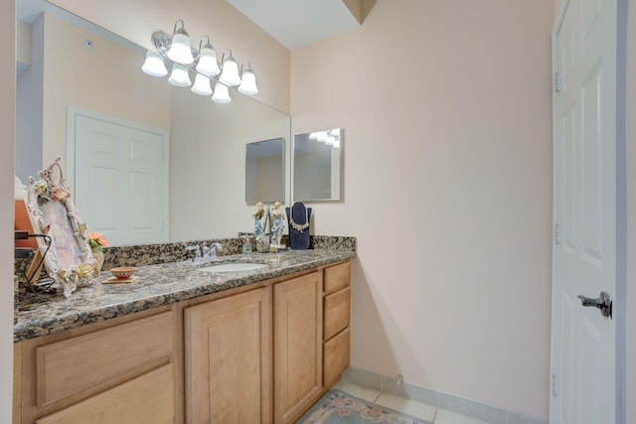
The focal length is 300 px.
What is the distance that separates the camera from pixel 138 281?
3.71ft

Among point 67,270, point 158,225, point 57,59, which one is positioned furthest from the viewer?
point 158,225

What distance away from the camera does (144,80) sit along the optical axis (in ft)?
4.99

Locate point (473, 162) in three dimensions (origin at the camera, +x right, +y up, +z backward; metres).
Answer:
(0.90, 0.29, -1.75)

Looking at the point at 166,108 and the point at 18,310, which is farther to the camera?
the point at 166,108

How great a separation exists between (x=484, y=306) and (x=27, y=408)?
192cm

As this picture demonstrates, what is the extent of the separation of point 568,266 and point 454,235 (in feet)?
1.91

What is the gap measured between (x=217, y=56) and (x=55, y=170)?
1.19 m

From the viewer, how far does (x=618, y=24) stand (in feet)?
2.53

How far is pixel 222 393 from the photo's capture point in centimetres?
115

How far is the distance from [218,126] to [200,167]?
1.05 ft

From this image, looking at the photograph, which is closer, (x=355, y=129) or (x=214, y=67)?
(x=214, y=67)

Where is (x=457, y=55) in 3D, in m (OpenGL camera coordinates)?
(0.83, 0.94, -1.81)

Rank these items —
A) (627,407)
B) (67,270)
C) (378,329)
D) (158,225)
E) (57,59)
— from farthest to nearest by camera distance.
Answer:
(378,329) → (158,225) → (57,59) → (67,270) → (627,407)

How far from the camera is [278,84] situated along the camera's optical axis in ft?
7.72

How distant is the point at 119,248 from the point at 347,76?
1.79 m

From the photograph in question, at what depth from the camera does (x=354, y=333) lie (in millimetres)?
2139

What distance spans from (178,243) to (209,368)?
2.50 feet

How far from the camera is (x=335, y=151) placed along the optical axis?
2.21 metres

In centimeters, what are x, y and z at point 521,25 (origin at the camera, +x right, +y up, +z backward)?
(110, 101, -163)

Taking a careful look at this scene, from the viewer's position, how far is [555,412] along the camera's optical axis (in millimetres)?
1469

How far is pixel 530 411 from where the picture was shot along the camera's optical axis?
1.61 meters

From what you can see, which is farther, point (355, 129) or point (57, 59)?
point (355, 129)
